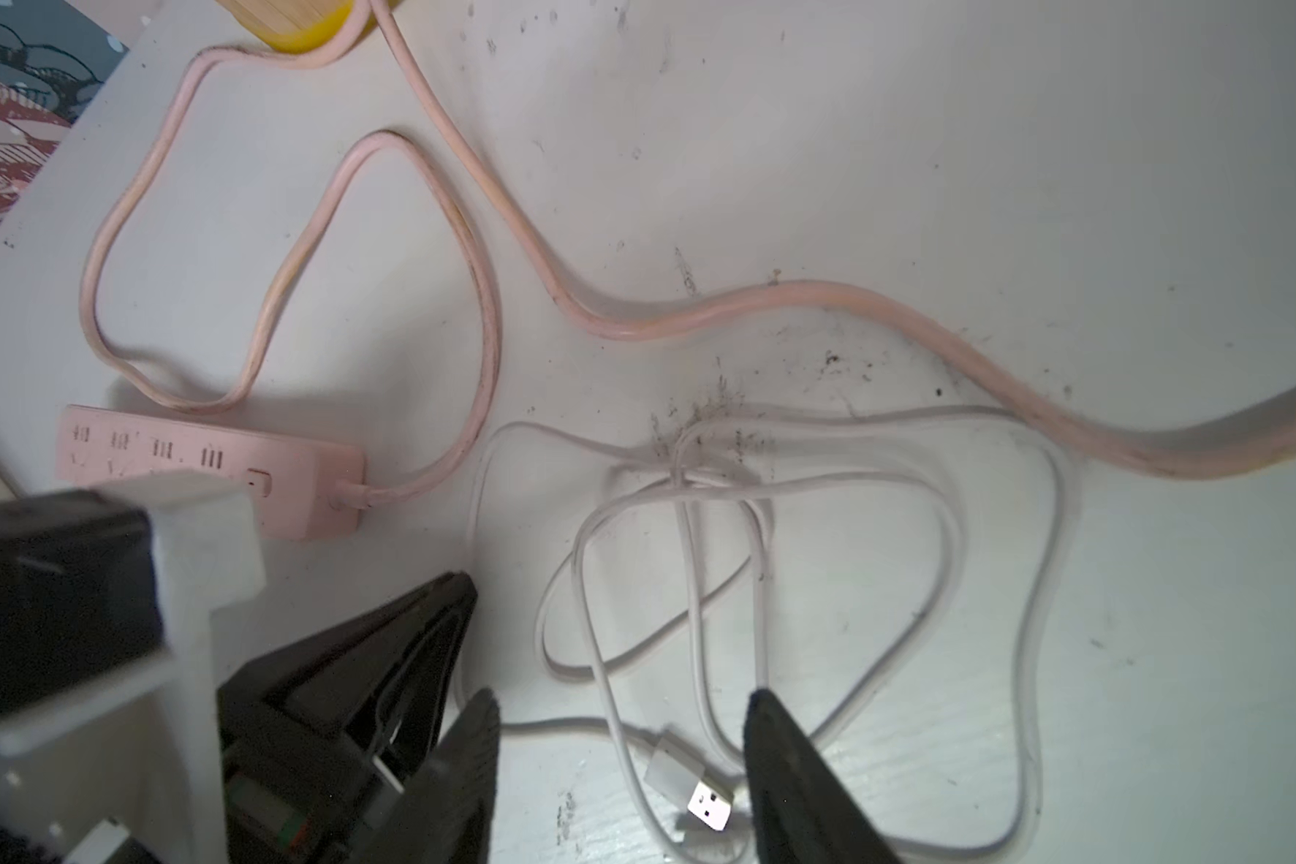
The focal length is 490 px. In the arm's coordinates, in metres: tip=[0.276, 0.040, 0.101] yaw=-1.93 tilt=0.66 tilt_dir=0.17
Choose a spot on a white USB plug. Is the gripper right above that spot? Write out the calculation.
White USB plug: at (677, 775)
Spot straight below the gripper: (714, 606)
Error right in the image: about -0.014 m
Error up in the image: about -0.059 m
Image right, in the arm's axes = (cos(yaw), sin(yaw)) = (cos(-1.93), sin(-1.93)) = (-0.352, -0.936)
Image up, in the arm's axes = (-sin(yaw), cos(yaw)) = (0.936, -0.352)
Move = error right * image right + error up * image up = -0.014 * (-0.352, -0.936) + (-0.059) * (0.936, -0.352) = (-0.050, 0.034) m
New position = tip + move = (0.276, 0.040) + (-0.050, 0.034) = (0.226, 0.074) m
Length of the move = sqrt((-0.050)^2 + 0.034^2) = 0.060 m
Lined up (within 0.02 m)? 0.060 >= 0.02, so no
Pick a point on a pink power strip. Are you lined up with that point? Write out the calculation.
Pink power strip: at (112, 446)
Spot straight below the gripper: (714, 606)
Error right in the image: about -0.336 m
Error up in the image: about 0.060 m
Image right, in the arm's axes = (cos(yaw), sin(yaw)) = (cos(-1.93), sin(-1.93)) = (-0.352, -0.936)
Image up, in the arm's axes = (-sin(yaw), cos(yaw)) = (0.936, -0.352)
Move = error right * image right + error up * image up = -0.336 * (-0.352, -0.936) + 0.060 * (0.936, -0.352) = (0.174, 0.293) m
New position = tip + move = (0.276, 0.040) + (0.174, 0.293) = (0.450, 0.333) m
Length of the move = sqrt(0.174^2 + 0.293^2) = 0.341 m
Lined up (within 0.02 m)? 0.341 >= 0.02, so no
